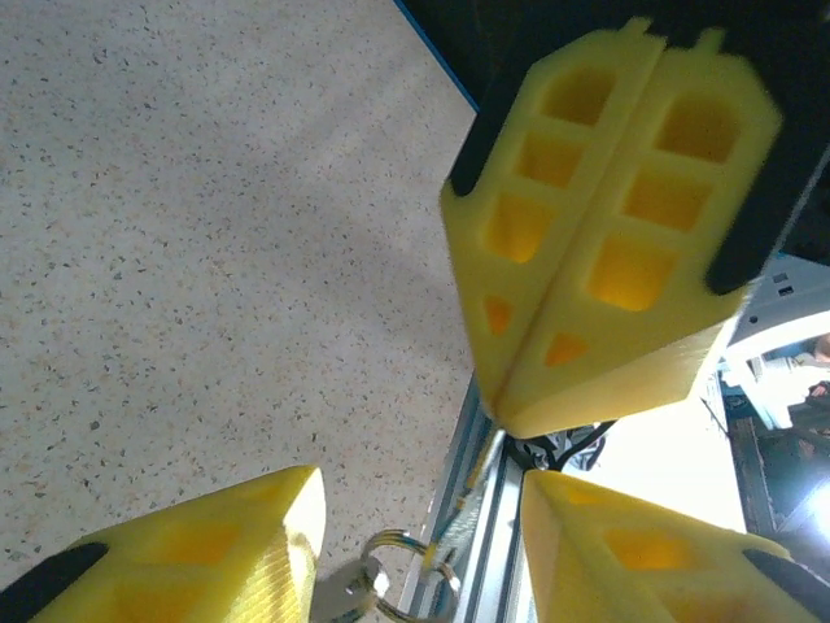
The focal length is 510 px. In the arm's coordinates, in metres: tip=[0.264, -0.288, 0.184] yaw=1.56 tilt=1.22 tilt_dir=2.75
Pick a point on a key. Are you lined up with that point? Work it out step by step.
Key: pixel (346, 596)
Going straight down, the gripper lands at: (111, 566)
Error right in the image ≈ 0.118 m
Error up in the image ≈ -0.004 m
Image right, in the arm's axes = (cos(yaw), sin(yaw)) = (cos(1.56), sin(1.56)) = (0.011, 1.000)
Image up, in the arm's axes = (-sin(yaw), cos(yaw)) = (-1.000, 0.011)
Move = error right * image right + error up * image up = 0.118 * (0.011, 1.000) + (-0.004) * (-1.000, 0.011) = (0.005, 0.118) m
Goal = tip + move = (0.264, -0.288) + (0.005, 0.118) = (0.269, -0.170) m
Distance to move = sqrt(0.005^2 + 0.118^2) = 0.118 m
Lined up (within 0.02 m)? 0.118 >= 0.02, so no
